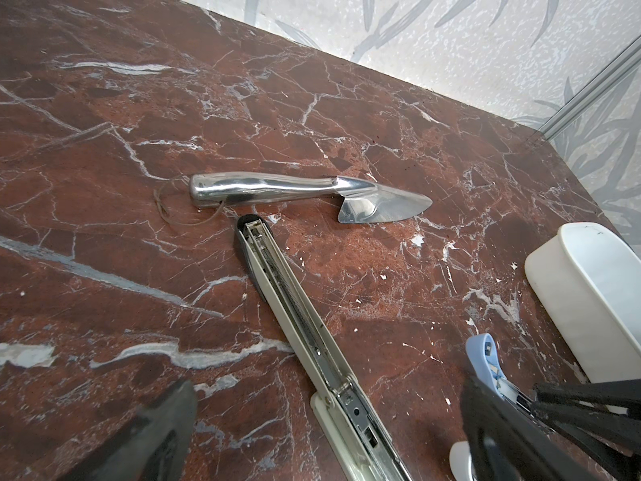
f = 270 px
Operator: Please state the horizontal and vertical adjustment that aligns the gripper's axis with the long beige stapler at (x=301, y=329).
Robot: 1.6 centimeters to the left, then 5.3 centimeters down.
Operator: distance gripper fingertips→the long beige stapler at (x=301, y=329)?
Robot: 10.1 centimeters.
